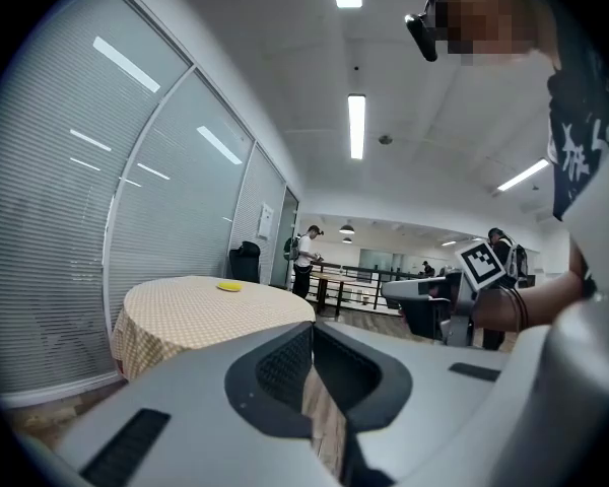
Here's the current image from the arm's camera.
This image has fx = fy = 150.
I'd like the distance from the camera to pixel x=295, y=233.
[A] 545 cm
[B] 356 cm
[B]
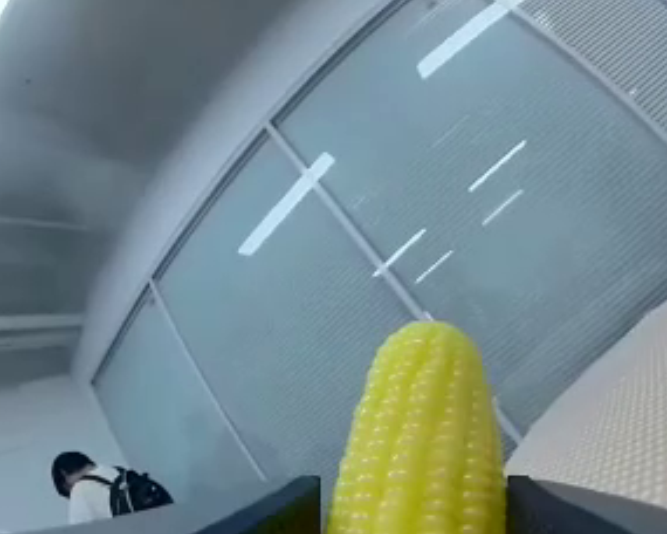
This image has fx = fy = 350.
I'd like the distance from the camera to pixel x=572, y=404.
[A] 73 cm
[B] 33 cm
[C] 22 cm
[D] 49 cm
[A]
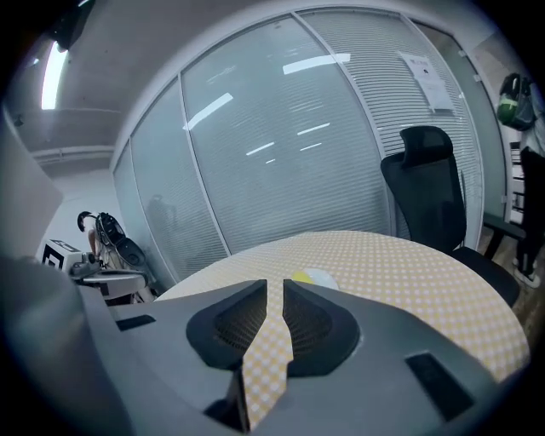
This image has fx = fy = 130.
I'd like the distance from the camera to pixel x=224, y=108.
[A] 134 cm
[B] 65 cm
[B]
